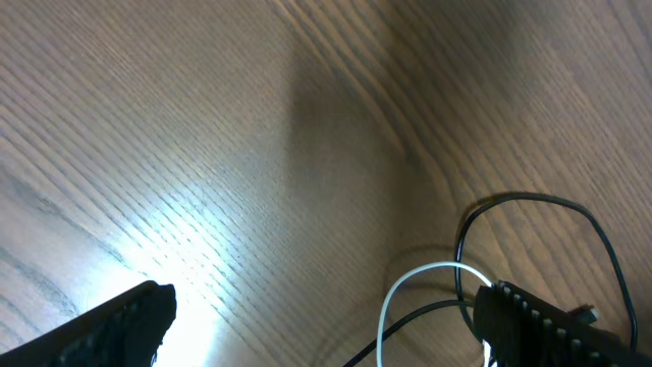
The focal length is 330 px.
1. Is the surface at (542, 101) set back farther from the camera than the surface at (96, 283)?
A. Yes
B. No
A
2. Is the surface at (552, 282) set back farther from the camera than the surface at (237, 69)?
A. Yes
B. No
A
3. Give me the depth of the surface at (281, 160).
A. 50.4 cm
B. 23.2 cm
B
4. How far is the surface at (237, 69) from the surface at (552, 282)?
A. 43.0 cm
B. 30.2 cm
B
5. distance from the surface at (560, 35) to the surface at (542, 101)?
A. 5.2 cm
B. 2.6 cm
A
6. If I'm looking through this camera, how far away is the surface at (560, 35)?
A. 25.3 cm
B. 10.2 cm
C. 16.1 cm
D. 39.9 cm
A
